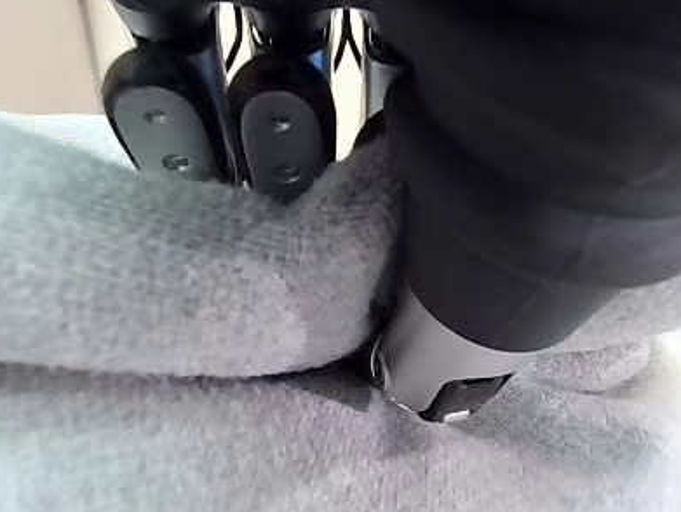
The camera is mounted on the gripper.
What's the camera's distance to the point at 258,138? 4.6 inches, roughly.
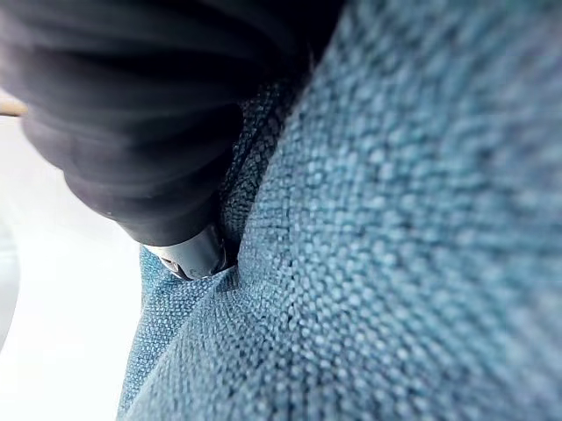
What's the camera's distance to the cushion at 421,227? 1.2 inches, roughly.
